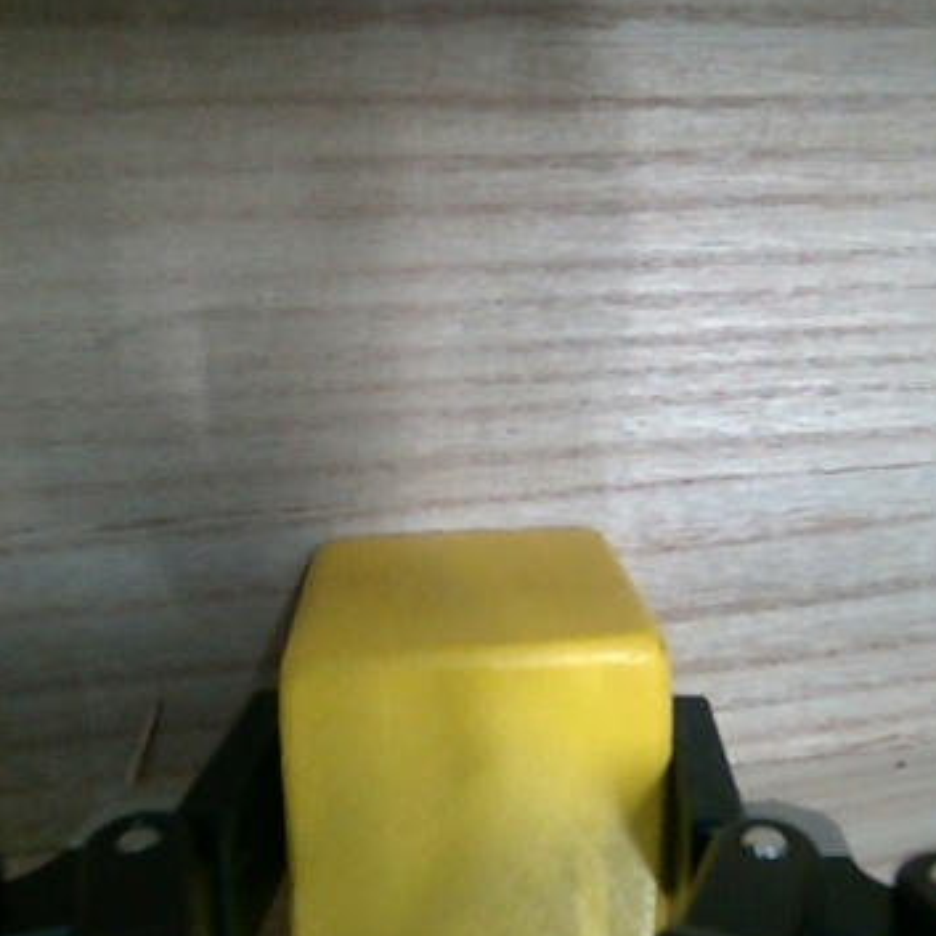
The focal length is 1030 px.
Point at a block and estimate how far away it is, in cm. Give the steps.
Pixel: (475, 717)
Opposite edges: (284, 775), (668, 759)
Apparent span = √((668 - 284)² + (775 - 759)²) = 384 px
True span ≈ 4.7 cm
Distance = focal length × true span / apparent span = 1030 × 4.7 / 384 = 12.6 cm
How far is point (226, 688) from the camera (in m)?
0.167
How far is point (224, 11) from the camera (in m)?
0.150
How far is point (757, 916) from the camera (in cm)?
10.2
